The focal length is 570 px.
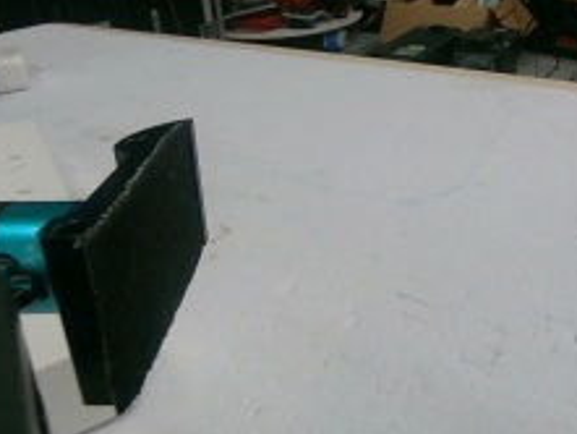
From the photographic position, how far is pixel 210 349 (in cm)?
20.8

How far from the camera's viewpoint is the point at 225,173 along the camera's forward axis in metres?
0.325

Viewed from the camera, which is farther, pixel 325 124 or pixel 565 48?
pixel 565 48

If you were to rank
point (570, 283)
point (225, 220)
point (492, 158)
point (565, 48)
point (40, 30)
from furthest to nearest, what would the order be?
1. point (565, 48)
2. point (40, 30)
3. point (492, 158)
4. point (225, 220)
5. point (570, 283)

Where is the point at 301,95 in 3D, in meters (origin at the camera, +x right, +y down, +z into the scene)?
(0.011, -0.092, 0.426)

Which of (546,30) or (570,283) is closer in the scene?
(570,283)

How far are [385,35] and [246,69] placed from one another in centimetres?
226.2

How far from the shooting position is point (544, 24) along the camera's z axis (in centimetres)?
248.7

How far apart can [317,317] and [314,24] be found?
2.757 m

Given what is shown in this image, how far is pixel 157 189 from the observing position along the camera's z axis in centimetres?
9.8

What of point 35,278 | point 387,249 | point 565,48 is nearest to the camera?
point 35,278

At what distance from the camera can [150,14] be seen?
246.9cm

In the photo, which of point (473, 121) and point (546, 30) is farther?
point (546, 30)

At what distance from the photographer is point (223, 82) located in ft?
1.538

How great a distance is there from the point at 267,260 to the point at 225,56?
1.103ft

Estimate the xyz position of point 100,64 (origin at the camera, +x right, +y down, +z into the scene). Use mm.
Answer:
(-172, -143, 542)

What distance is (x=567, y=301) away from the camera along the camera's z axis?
206 mm

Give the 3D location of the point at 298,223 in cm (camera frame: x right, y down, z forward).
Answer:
(0.6, 0.3, 27.3)

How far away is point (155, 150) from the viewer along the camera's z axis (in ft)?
0.322

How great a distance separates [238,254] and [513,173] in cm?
15.3

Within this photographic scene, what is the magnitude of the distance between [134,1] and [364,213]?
7.862 feet

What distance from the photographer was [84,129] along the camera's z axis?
40.0 centimetres

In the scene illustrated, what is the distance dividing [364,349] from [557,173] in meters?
0.164
